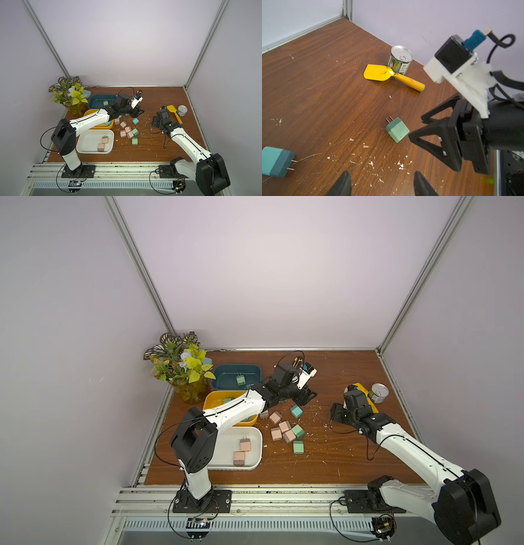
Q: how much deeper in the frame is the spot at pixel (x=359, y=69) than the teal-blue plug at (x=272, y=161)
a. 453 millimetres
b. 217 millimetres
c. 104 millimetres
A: b.
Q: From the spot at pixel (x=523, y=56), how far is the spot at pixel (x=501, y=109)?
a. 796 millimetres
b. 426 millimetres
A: b.
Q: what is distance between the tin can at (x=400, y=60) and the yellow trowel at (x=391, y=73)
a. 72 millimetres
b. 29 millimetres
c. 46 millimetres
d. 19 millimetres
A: c.
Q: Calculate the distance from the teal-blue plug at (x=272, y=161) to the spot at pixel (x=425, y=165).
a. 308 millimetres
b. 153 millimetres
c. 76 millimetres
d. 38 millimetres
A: a.
